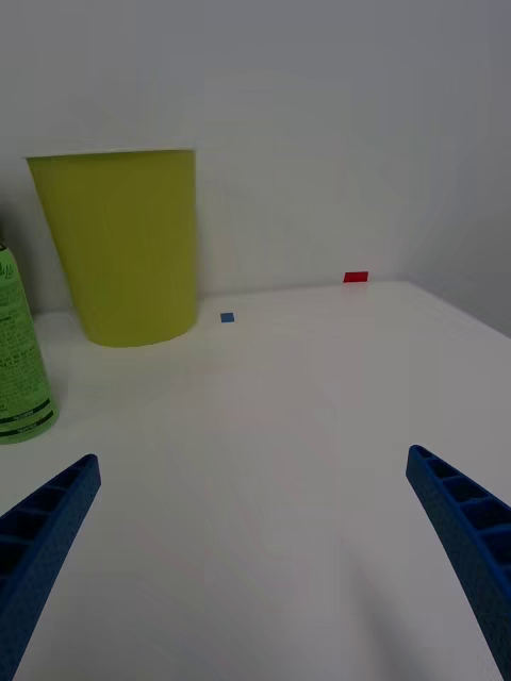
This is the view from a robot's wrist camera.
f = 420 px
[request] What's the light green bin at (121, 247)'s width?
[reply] Close to 16.8 cm.
